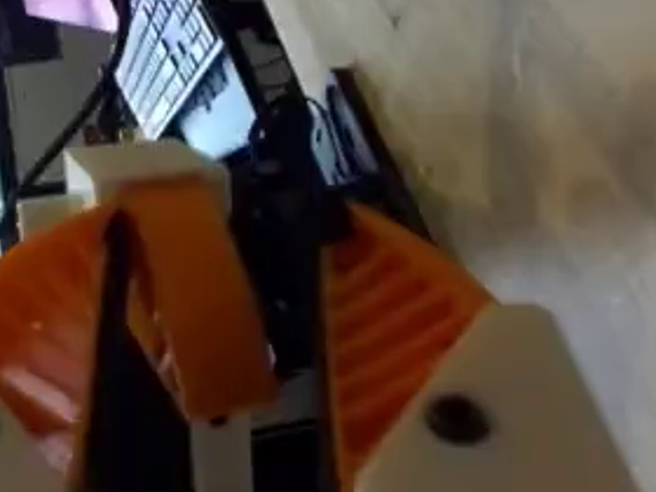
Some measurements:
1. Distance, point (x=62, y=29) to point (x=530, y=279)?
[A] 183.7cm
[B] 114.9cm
[A] 183.7cm
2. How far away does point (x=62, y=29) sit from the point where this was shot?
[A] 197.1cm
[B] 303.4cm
[A] 197.1cm
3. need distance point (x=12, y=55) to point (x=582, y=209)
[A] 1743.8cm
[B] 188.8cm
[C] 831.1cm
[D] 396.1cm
[B] 188.8cm
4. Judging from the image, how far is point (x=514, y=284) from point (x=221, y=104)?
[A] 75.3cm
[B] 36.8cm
[B] 36.8cm
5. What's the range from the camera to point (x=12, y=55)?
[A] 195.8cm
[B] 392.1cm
[A] 195.8cm
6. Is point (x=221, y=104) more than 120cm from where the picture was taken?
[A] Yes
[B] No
[B] No
